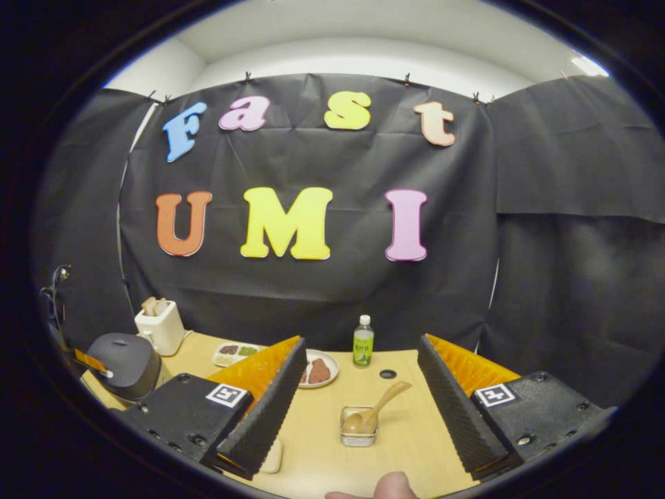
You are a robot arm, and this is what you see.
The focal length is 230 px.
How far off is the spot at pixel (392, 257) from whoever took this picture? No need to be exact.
The depth is 83 cm.
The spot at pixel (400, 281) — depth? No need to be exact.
Approximately 84 cm.
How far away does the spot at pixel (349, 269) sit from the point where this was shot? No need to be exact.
Around 84 cm.
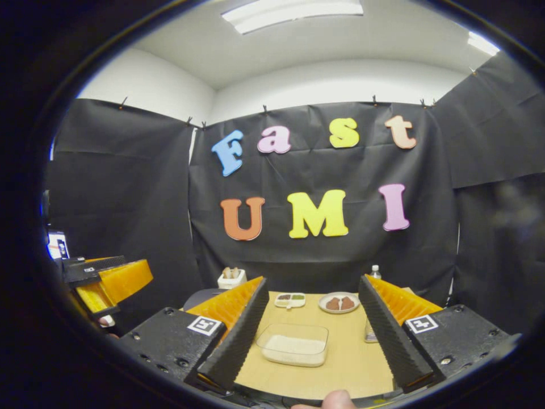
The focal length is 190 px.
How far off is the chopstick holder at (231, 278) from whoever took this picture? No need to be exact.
The depth is 86 cm.
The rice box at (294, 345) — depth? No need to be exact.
Approximately 46 cm.
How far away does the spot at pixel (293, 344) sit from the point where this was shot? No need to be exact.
Around 46 cm.
